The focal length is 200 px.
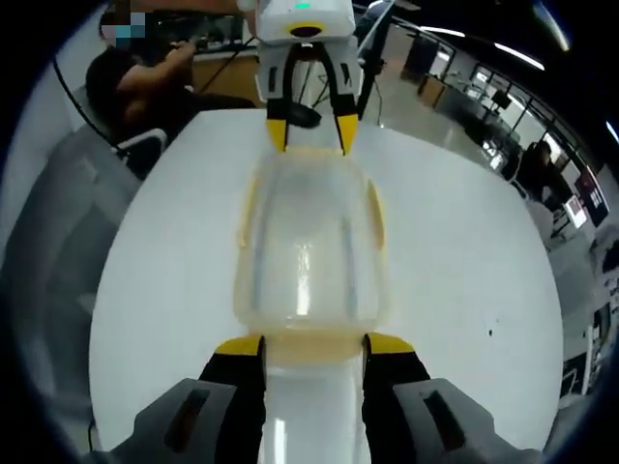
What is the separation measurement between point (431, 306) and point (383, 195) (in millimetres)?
187

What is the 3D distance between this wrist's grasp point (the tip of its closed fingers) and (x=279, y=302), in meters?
0.072

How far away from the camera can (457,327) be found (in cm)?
21.1

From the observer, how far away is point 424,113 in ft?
9.455

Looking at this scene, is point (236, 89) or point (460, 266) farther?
point (236, 89)

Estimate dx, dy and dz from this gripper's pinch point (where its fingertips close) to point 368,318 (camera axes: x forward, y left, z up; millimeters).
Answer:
(73, -48, -31)

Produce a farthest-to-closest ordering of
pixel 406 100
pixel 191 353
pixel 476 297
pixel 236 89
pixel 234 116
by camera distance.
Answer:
1. pixel 406 100
2. pixel 236 89
3. pixel 234 116
4. pixel 476 297
5. pixel 191 353

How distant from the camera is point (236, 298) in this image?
19.8cm

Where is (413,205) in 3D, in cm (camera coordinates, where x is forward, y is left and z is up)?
(31.5, -17.1, 5.5)

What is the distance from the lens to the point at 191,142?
324 millimetres

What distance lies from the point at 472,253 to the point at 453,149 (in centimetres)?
308.7

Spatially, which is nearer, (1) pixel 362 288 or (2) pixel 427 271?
(1) pixel 362 288

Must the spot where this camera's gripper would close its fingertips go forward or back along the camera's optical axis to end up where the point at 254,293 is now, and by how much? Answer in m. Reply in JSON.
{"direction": "forward", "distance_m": 0.068}

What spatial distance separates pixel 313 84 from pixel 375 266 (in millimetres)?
856

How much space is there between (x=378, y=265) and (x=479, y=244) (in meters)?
0.252

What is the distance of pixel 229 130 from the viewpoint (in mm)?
357

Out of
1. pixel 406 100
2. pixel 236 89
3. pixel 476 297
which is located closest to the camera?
pixel 476 297

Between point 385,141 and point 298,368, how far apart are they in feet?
1.539

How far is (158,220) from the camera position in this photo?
22.7 centimetres

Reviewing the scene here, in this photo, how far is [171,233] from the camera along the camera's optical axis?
222 millimetres

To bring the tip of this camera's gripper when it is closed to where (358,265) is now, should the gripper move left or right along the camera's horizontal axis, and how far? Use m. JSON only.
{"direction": "right", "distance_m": 0.039}

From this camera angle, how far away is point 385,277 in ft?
0.774

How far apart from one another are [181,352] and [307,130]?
433 millimetres

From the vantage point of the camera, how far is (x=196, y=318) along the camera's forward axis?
178mm

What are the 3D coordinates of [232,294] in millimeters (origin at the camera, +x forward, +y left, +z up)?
(200, 85, -60)

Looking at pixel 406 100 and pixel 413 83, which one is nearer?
pixel 406 100

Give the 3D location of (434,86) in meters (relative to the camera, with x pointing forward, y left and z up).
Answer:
(2.912, -2.651, 3.285)
